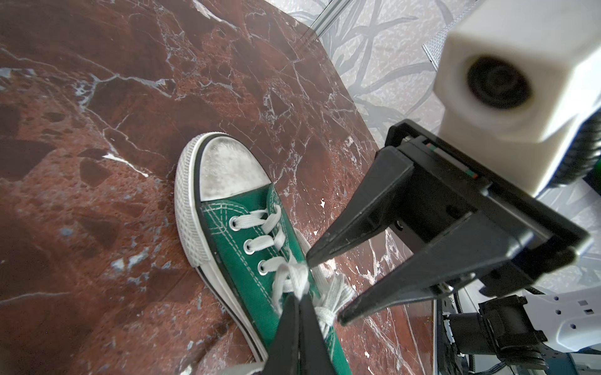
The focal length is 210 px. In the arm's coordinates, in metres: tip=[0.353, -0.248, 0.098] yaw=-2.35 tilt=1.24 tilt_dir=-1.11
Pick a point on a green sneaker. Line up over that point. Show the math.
Green sneaker: at (243, 244)
Spot straight below the gripper: (209, 326)
Offset right in the image ≈ -0.005 m, after correcting for the viewing angle (in raw pixels, the point is right of the landing spot)
Offset up in the image ≈ 0.042 m
Image right, in the arm's axes = (cos(yaw), sin(yaw)) = (cos(-2.35), sin(-2.35)) = (-0.703, -0.711)
Image up, in the arm's axes = (-sin(yaw), cos(yaw)) = (0.711, -0.703)
Move = offset right × image right + offset up × image up = -0.005 × (-0.703, -0.711) + 0.042 × (0.711, -0.703) = (0.033, -0.026) m
Target = tip + move = (0.353, -0.248) + (0.033, -0.026) = (0.386, -0.274) m
Length of the move = √(0.033² + (-0.026)²) = 0.042 m
Lined up to begin with (within 0.02 m)? 0.042 ≥ 0.02, so no
